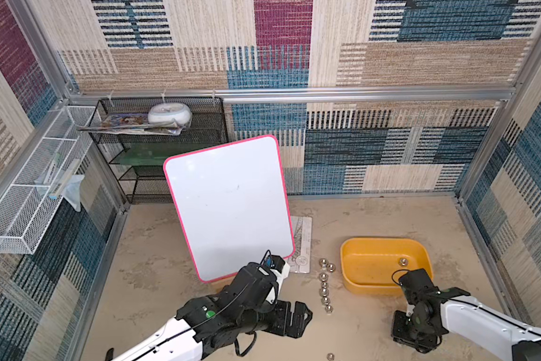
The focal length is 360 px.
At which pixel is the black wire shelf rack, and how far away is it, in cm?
(137, 163), 93.9 cm
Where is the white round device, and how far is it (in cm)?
(159, 115), 90.6 cm
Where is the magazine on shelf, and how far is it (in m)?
(128, 124), 0.932 m
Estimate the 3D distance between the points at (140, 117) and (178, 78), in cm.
14.5
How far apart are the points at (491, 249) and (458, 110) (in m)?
0.44
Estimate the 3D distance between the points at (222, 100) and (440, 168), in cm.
73.7
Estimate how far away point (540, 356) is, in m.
0.45
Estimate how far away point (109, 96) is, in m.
0.93
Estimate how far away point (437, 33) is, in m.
0.86
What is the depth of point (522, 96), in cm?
95.5
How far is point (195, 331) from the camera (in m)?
0.52
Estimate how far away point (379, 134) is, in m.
1.09
